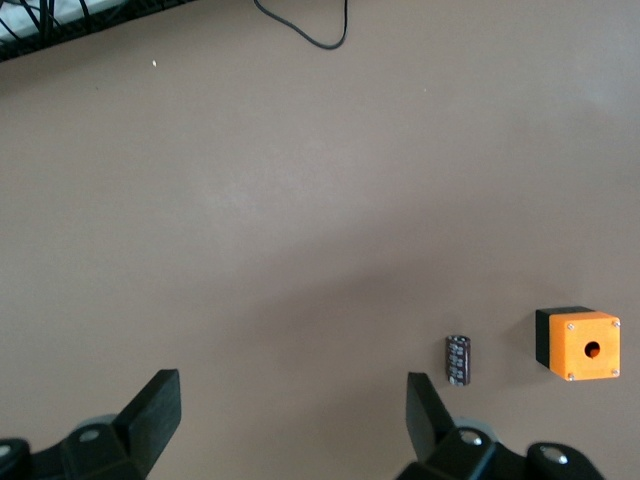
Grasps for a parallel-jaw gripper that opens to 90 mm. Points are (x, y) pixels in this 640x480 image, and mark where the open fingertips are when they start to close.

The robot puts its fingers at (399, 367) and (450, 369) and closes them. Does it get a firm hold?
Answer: No

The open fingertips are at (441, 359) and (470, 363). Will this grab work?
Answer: Yes

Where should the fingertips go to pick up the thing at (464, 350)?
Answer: [[439, 359], [472, 357]]

